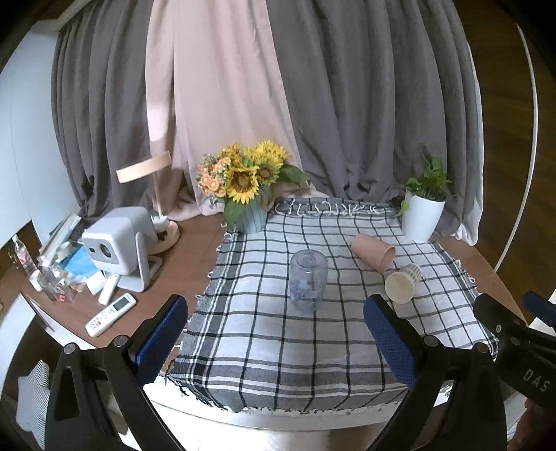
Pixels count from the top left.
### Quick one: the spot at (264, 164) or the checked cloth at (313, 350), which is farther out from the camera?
The spot at (264, 164).

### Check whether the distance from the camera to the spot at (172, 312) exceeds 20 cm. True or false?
False.

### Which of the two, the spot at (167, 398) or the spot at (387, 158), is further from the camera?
The spot at (387, 158).

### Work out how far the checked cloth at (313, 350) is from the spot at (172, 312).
About 32.0 cm.

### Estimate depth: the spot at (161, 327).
About 7.7 cm.

